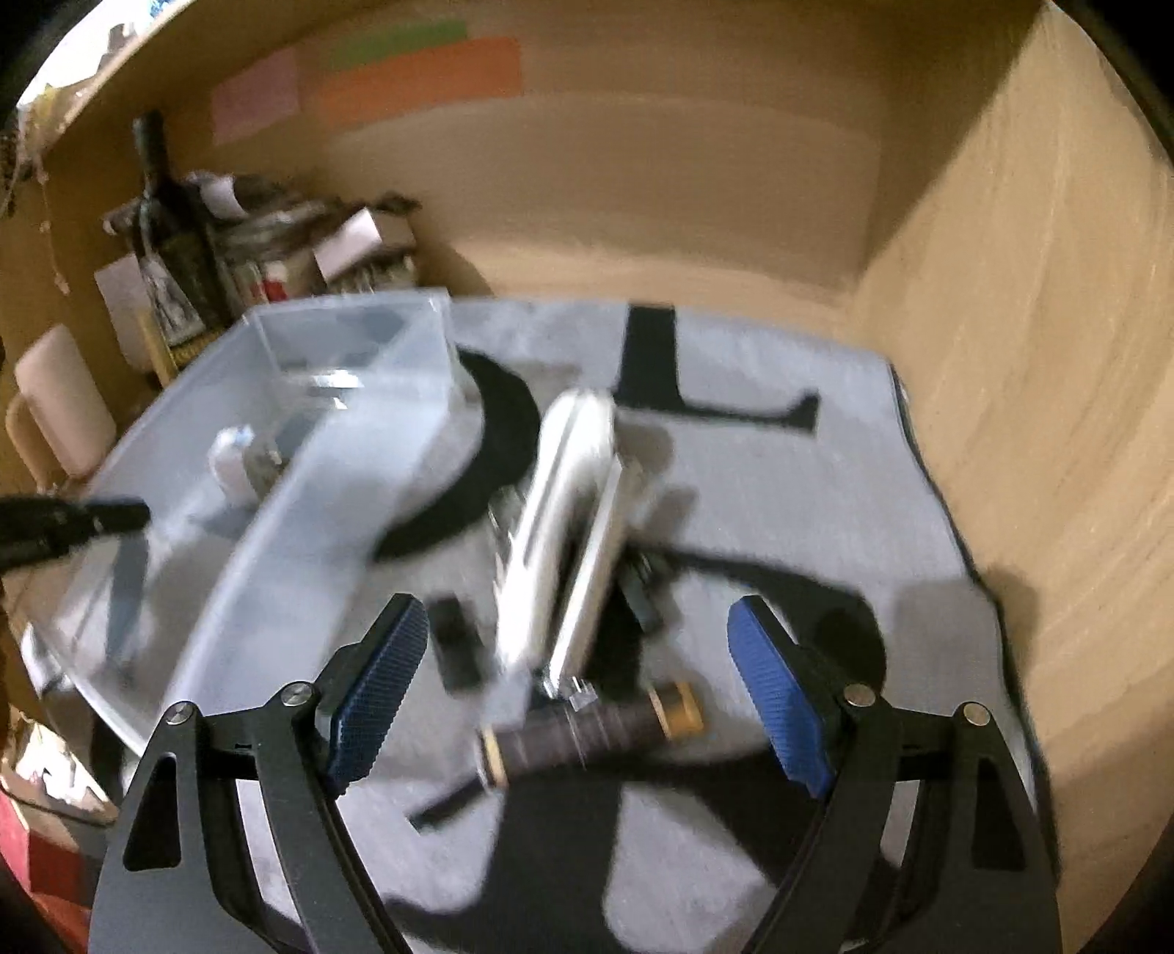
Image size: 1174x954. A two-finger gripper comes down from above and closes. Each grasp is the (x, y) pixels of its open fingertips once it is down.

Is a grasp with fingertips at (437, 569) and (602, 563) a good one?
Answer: No

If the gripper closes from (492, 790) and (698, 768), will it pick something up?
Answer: No

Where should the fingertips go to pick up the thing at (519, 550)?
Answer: [[490, 567], [668, 558]]

